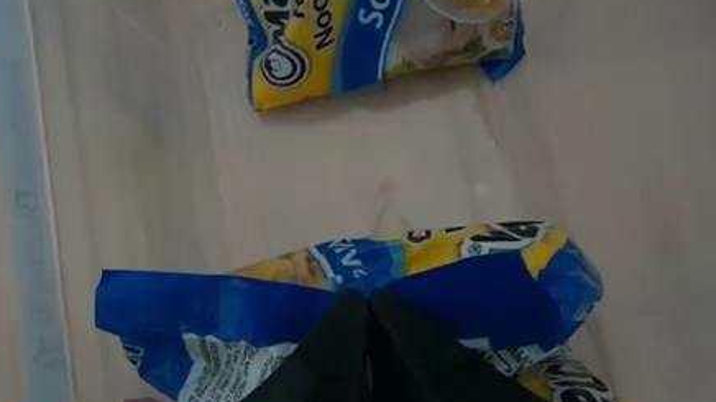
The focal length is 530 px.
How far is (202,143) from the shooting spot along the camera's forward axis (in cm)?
22.7

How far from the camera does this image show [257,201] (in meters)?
0.221

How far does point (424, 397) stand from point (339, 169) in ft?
0.530

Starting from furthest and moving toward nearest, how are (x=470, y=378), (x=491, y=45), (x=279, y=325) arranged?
(x=491, y=45) > (x=279, y=325) > (x=470, y=378)

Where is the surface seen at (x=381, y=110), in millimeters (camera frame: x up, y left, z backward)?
(38, -10, -226)

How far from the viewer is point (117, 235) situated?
22.1cm

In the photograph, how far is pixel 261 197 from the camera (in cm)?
22.1

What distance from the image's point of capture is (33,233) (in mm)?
222

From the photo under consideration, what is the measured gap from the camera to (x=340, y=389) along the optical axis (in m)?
0.064

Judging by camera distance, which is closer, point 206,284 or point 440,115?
point 206,284

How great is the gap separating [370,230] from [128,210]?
10.4 centimetres

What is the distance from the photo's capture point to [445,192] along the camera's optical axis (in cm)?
21.8

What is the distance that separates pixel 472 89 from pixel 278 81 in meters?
0.080

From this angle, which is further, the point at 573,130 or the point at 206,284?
the point at 573,130

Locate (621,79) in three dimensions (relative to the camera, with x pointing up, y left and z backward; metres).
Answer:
(0.049, -0.106, -0.224)

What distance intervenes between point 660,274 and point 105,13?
0.260m

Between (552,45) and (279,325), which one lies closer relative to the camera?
(279,325)

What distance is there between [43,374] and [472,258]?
198 millimetres

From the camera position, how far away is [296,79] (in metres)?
0.212

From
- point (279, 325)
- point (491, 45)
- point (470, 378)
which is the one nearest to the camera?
point (470, 378)

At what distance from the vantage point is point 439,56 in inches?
8.34

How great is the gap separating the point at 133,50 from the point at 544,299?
21.1cm

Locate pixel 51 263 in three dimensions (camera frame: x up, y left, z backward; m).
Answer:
(-0.027, 0.132, -0.220)
